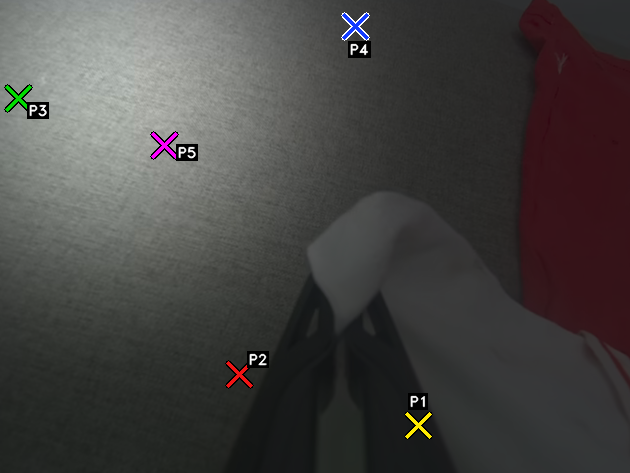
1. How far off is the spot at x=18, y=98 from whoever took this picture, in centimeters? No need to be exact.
18
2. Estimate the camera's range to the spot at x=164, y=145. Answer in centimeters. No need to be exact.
18
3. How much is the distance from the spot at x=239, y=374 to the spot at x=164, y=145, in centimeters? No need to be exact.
10
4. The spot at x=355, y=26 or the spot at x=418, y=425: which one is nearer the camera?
spot at x=418, y=425
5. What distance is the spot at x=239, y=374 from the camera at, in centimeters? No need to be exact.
13
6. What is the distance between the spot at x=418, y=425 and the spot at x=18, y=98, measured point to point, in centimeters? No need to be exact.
20
